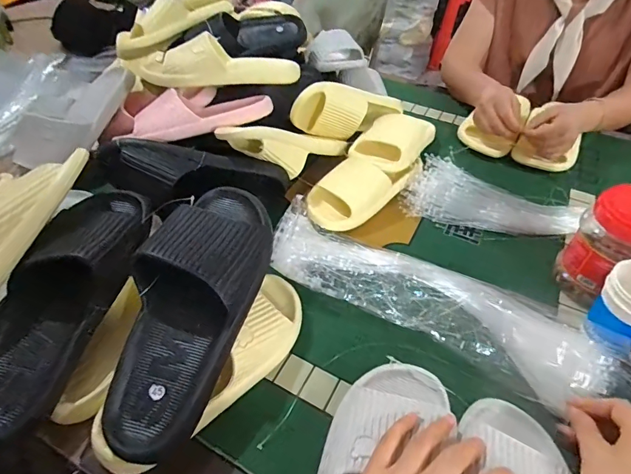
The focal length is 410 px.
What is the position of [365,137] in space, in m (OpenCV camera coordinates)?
(0.085, -0.171, 0.696)

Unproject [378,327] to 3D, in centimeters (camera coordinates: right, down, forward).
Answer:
(7.4, 10.5, 49.1)

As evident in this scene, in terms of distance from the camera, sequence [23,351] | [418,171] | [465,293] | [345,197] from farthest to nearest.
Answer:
[418,171], [345,197], [465,293], [23,351]

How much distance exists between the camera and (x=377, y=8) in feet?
4.810

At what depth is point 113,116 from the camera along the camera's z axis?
2.280ft

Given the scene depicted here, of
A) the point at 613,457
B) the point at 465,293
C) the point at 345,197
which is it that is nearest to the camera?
the point at 613,457

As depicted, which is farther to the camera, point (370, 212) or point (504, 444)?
point (370, 212)

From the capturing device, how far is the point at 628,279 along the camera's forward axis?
17.79 inches

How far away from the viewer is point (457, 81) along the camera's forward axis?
105.4 centimetres

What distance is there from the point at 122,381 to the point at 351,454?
0.703ft

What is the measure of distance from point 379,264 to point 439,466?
0.258 meters

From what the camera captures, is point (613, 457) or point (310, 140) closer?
point (613, 457)

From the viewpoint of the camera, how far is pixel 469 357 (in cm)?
45.9

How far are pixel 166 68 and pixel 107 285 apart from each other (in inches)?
15.08

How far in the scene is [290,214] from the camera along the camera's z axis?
0.541 meters

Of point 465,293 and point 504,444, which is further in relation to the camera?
point 465,293

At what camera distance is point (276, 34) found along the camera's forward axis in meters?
0.798

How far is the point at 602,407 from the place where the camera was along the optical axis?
389mm

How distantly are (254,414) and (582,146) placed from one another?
807mm

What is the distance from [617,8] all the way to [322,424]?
1.000m

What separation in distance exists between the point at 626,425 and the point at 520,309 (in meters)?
0.141

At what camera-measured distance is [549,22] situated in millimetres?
912

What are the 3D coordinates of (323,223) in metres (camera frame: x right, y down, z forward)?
(0.011, -0.020, 0.609)
